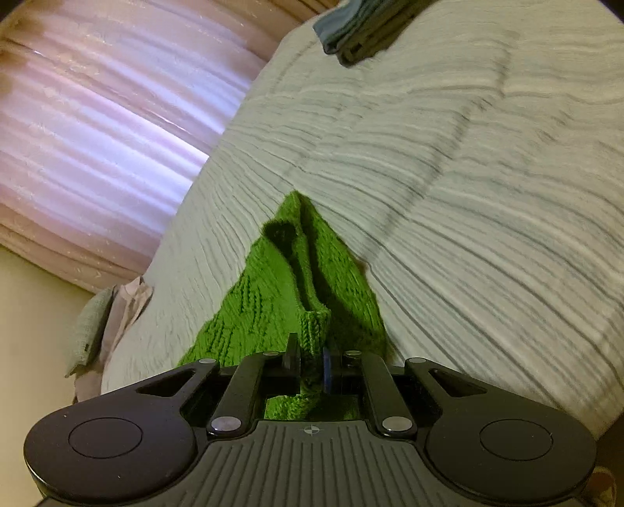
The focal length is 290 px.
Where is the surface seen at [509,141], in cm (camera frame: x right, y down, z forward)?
(15.6, -10.2, 17.5)

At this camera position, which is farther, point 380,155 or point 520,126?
point 380,155

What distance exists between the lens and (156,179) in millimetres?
1639

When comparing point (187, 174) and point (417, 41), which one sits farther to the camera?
point (187, 174)

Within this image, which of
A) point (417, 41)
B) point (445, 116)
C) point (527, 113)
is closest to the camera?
point (527, 113)

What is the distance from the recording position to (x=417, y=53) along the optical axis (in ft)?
1.043

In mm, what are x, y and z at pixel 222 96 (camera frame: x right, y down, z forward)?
(-550, -1057, 1486)

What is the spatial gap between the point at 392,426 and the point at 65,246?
2.352 m

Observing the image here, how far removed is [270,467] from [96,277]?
2373 mm

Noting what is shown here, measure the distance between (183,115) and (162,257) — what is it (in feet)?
3.118

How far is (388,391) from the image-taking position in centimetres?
7.4

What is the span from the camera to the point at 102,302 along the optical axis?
1078 millimetres

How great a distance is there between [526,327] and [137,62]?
203.4cm

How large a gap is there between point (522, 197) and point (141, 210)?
2.047 m

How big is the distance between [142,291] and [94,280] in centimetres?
119.9

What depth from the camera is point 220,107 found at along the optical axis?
1519 mm

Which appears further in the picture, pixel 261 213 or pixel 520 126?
pixel 261 213

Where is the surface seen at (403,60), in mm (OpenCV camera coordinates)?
(136, -315, 337)

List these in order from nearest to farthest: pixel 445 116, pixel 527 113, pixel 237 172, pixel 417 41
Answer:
pixel 527 113 → pixel 445 116 → pixel 417 41 → pixel 237 172

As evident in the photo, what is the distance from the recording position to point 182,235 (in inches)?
38.98

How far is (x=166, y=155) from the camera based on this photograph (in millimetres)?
1581

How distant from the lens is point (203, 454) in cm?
4.7

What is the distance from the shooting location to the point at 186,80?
1.353m
